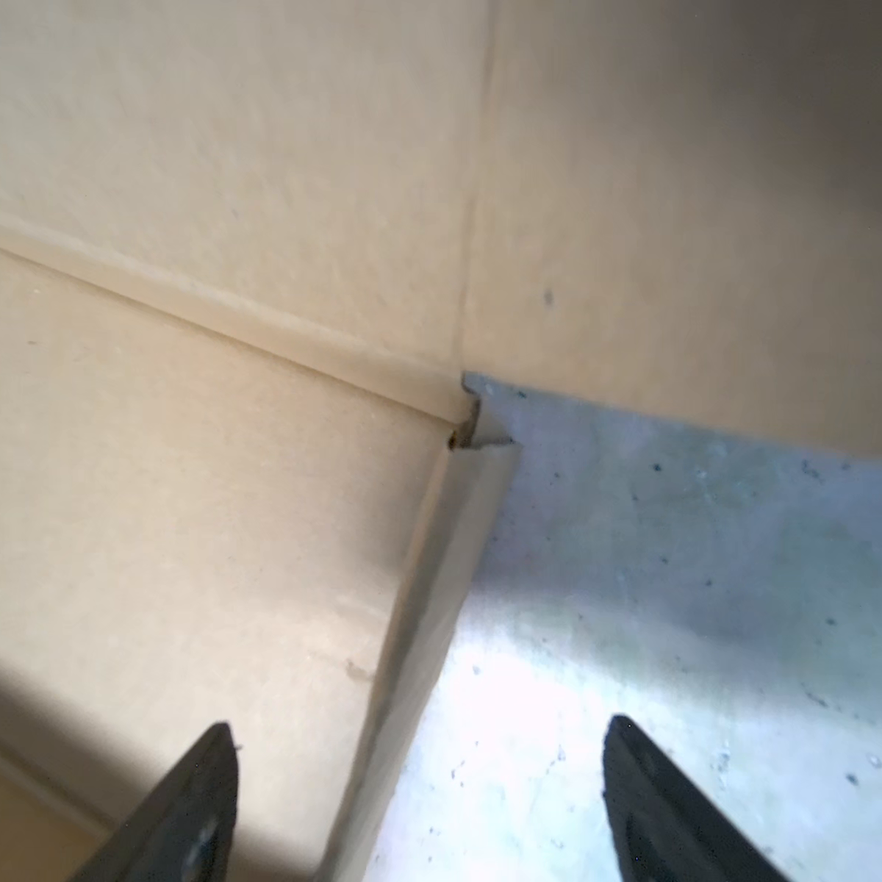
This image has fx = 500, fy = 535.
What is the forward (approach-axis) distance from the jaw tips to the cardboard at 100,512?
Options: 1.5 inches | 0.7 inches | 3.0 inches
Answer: 3.0 inches
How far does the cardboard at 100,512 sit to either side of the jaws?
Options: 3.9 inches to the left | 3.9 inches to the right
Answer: 3.9 inches to the left
